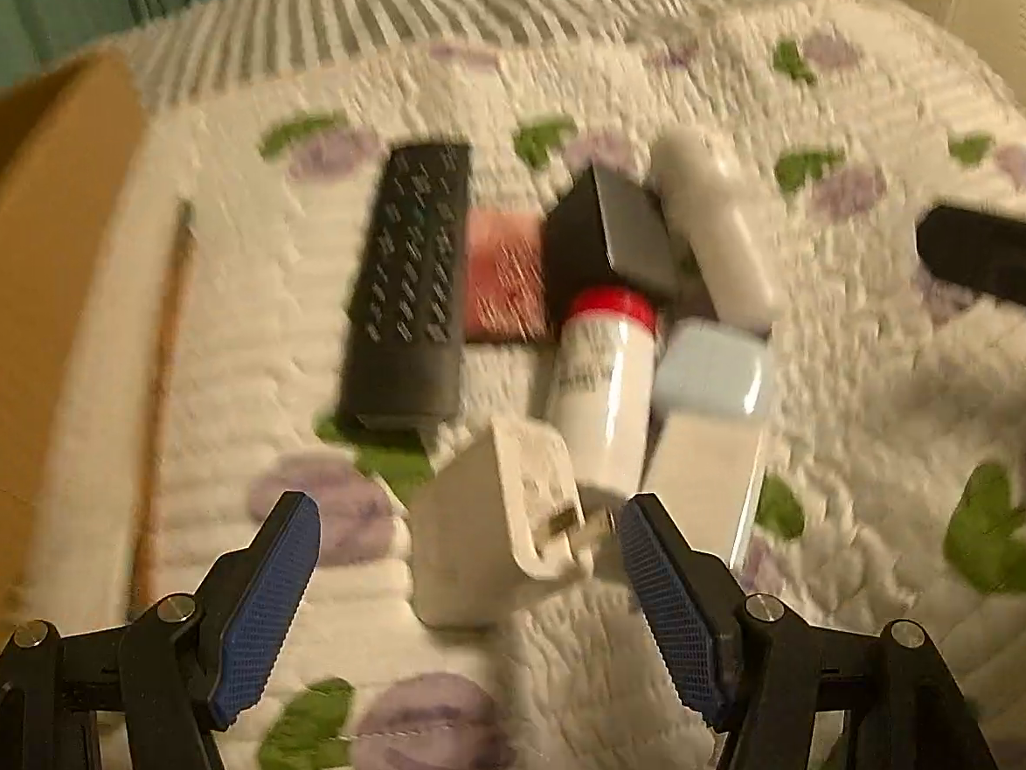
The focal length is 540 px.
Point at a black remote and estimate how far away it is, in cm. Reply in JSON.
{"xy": [412, 290], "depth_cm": 20.1}
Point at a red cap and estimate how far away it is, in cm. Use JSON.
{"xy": [614, 307], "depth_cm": 18.7}
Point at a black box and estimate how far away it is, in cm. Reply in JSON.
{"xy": [607, 238], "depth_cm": 19.5}
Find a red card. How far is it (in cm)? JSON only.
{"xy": [507, 277], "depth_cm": 22.9}
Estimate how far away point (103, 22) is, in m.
1.28
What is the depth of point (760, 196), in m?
0.24
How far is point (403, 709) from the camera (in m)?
0.13
